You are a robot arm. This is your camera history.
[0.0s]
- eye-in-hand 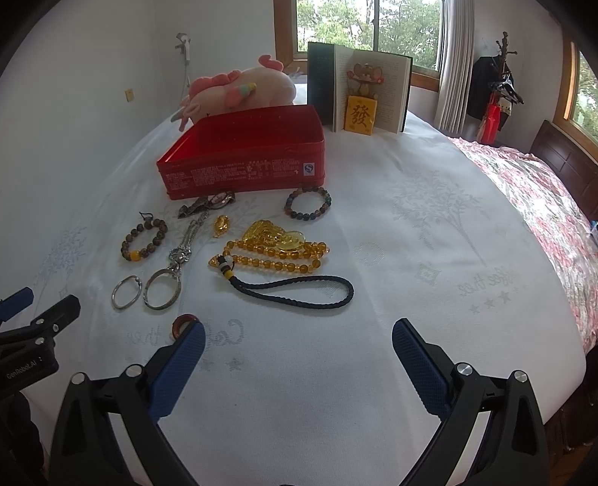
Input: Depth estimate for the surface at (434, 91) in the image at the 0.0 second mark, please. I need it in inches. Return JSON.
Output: {"estimate_in": 60.9}
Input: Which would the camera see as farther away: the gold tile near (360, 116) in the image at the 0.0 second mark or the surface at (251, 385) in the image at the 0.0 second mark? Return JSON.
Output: {"estimate": "gold tile near (360, 116) in the image at the 0.0 second mark"}
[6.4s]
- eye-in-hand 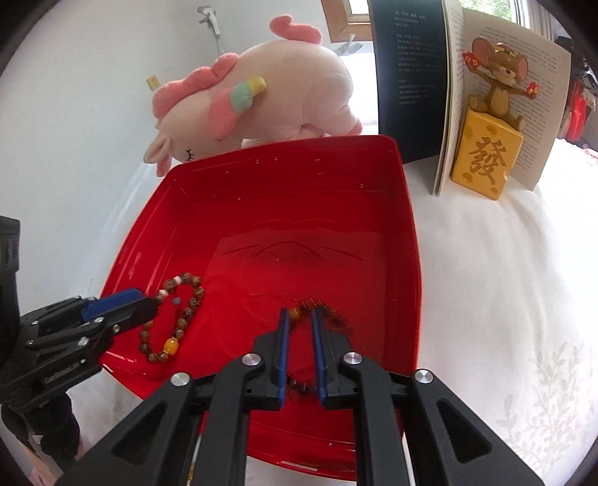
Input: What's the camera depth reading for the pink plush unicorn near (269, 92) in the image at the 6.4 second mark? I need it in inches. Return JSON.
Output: {"estimate_in": 8.8}
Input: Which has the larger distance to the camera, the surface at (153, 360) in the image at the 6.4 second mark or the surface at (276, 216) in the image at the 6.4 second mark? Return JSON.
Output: {"estimate": "surface at (276, 216) in the image at the 6.4 second mark"}
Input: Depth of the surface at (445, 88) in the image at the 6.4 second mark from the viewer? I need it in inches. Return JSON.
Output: {"estimate_in": 6.7}
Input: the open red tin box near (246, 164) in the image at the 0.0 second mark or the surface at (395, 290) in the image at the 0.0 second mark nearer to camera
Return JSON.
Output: {"estimate": "surface at (395, 290) in the image at the 0.0 second mark"}
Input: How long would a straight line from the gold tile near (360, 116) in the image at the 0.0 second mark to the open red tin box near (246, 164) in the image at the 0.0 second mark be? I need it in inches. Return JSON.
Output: {"estimate_in": 12.8}
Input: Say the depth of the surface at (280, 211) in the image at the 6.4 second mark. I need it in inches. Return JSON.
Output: {"estimate_in": 9.6}
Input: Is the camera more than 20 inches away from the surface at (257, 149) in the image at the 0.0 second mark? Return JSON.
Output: {"estimate": false}
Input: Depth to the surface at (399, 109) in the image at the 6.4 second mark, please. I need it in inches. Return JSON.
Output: {"estimate_in": 7.3}
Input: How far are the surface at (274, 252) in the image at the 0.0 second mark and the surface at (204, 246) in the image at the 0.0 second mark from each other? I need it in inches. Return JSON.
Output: {"estimate_in": 3.4}
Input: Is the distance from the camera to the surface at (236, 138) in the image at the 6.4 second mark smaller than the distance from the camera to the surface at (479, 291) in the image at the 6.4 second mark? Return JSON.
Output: {"estimate": false}
